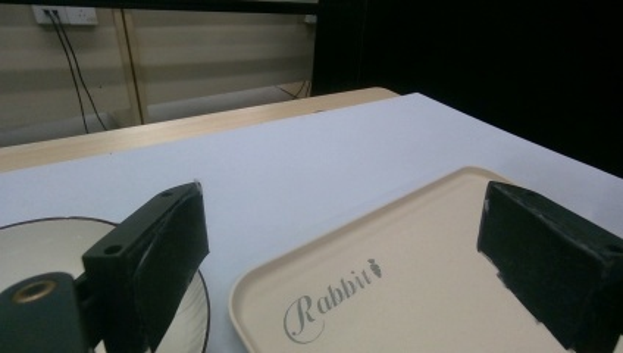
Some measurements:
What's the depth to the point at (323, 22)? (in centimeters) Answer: 135.0 cm
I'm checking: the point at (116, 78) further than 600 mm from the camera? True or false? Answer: true
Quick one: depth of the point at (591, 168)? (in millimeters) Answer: 506 mm
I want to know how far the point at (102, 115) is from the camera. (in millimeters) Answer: 1260 mm
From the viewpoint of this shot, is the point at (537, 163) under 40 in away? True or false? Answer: true
